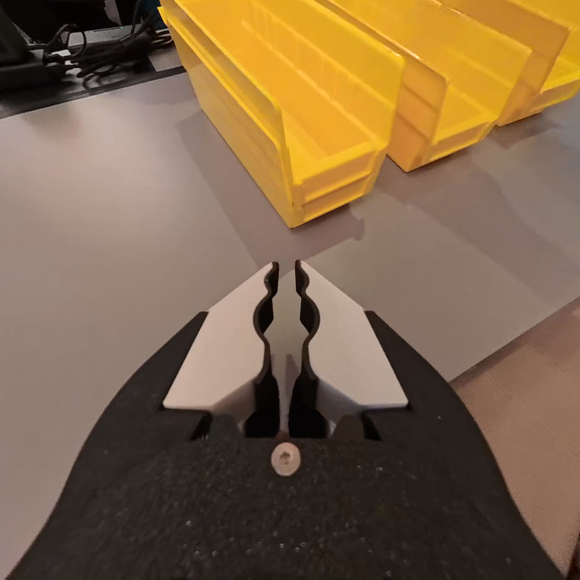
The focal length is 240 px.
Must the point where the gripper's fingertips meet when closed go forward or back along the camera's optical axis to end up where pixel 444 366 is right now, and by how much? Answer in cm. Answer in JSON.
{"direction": "forward", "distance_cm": 5.1}

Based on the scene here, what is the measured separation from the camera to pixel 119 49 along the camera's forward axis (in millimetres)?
393

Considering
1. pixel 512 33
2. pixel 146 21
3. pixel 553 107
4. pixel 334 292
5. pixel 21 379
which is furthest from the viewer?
pixel 146 21

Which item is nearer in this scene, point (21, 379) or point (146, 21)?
point (21, 379)

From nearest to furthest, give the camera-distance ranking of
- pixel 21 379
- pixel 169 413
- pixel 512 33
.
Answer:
1. pixel 169 413
2. pixel 21 379
3. pixel 512 33

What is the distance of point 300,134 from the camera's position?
30.3 centimetres

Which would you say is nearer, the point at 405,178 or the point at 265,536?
the point at 265,536

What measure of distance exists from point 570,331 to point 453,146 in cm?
22.1

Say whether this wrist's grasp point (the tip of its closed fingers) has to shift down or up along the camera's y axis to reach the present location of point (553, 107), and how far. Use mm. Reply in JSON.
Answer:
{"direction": "up", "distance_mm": 254}

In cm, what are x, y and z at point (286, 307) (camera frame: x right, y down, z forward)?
(-0.4, 1.6, 22.8)

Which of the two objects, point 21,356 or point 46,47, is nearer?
point 21,356

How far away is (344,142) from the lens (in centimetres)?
24.5

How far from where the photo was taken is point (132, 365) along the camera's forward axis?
0.674 feet

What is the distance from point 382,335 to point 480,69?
35.5 centimetres

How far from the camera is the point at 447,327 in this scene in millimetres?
218

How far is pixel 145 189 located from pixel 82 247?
0.312 ft

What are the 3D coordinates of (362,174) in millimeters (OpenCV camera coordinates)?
(66, -105, 221)

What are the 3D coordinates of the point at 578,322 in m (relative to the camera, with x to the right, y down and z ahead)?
(0.276, 0.031, 0.233)

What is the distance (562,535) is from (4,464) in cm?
40.8

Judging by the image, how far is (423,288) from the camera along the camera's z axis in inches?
9.26

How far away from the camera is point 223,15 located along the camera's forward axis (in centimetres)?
29.7

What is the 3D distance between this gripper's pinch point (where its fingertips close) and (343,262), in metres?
0.11

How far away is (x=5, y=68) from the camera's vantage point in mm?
365

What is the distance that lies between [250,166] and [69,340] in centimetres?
24.2

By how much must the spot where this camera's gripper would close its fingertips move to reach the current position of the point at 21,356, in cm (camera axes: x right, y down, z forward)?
(-23.0, 7.1, 5.6)

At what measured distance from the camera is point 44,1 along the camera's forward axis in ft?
3.73

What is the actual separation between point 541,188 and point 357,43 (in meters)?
0.28
